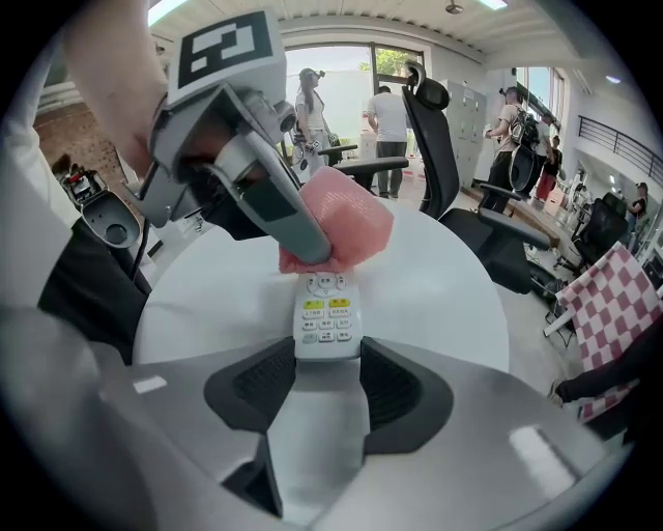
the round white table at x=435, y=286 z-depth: 15.8 cm
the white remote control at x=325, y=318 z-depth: 10.4 cm
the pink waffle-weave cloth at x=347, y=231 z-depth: 11.3 cm
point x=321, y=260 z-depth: 12.5 cm
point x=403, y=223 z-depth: 25.3 cm
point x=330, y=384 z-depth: 10.4 cm
